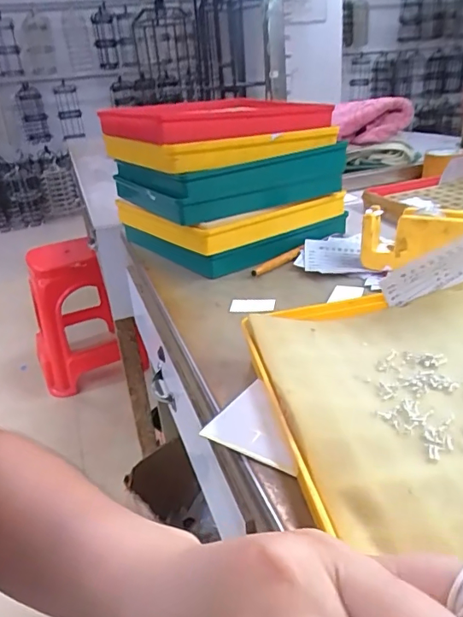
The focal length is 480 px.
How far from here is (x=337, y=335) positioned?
42.1cm

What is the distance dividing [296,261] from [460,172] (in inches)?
17.18

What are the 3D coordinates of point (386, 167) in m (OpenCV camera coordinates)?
(0.329, -0.298, 1.024)

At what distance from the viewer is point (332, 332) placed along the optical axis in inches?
16.77

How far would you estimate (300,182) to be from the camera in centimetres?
66.8

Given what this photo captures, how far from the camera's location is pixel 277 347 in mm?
384

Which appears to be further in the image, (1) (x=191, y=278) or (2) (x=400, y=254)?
(1) (x=191, y=278)

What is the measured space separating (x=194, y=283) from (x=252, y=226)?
0.109 m

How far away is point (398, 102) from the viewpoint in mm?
1077

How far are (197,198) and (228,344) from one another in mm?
228

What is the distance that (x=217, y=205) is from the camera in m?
0.638

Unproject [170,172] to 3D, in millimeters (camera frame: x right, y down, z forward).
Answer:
(-77, -172, 609)

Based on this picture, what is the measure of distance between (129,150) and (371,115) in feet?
2.107

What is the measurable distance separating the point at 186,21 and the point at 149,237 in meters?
1.147

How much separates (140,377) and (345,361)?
0.735m

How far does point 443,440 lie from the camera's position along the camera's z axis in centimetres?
30.1

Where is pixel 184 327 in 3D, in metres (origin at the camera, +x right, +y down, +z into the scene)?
(-0.052, 0.021, 0.535)

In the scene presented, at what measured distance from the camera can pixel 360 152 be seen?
1061 mm

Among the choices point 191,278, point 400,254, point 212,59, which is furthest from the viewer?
point 212,59

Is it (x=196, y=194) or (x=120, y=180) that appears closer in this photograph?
(x=196, y=194)

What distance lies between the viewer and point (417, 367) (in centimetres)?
37.1

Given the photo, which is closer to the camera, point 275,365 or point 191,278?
point 275,365

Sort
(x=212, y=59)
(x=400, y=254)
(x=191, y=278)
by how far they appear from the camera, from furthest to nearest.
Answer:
(x=212, y=59), (x=191, y=278), (x=400, y=254)
